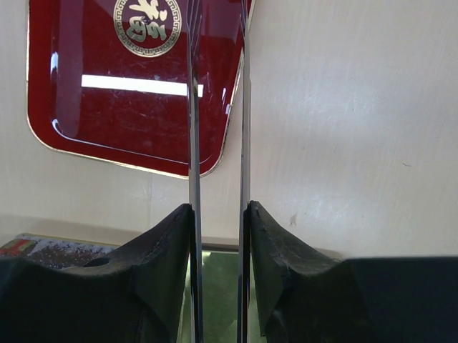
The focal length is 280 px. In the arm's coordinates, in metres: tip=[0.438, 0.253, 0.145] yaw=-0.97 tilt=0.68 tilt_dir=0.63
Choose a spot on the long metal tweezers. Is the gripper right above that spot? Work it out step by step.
Long metal tweezers: at (195, 160)
Going straight down, the gripper lands at: (227, 170)
Offset right in the picture ≈ -0.028 m
Offset up in the picture ≈ 0.011 m
Picture right, in the arm's axes = (cos(yaw), sin(yaw)) = (cos(-0.97), sin(-0.97)) = (0.565, -0.825)
Picture up, in the arm's axes = (-sin(yaw), cos(yaw)) = (0.825, 0.565)
Move = offset right × picture right + offset up × picture up = -0.028 × (0.565, -0.825) + 0.011 × (0.825, 0.565) = (-0.007, 0.029) m
New position = tip + move = (0.438, 0.253) + (-0.007, 0.029) = (0.431, 0.282) m
Length of the move = √((-0.007)² + 0.029²) = 0.030 m
Lined up (within 0.02 m)? 0.030 ≥ 0.02, so no
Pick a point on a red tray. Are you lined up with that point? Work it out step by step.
Red tray: at (109, 78)
Going straight down, the gripper lands at: (227, 170)
Offset right in the picture ≈ -0.100 m
Offset up in the picture ≈ 0.083 m
Picture right, in the arm's axes = (cos(yaw), sin(yaw)) = (cos(-0.97), sin(-0.97)) = (0.565, -0.825)
Picture up, in the arm's axes = (-sin(yaw), cos(yaw)) = (0.825, 0.565)
Move = offset right × picture right + offset up × picture up = -0.100 × (0.565, -0.825) + 0.083 × (0.825, 0.565) = (0.012, 0.129) m
New position = tip + move = (0.438, 0.253) + (0.012, 0.129) = (0.450, 0.382) m
Length of the move = √(0.012² + 0.129²) = 0.130 m
Lined up (within 0.02 m)? 0.130 ≥ 0.02, so no
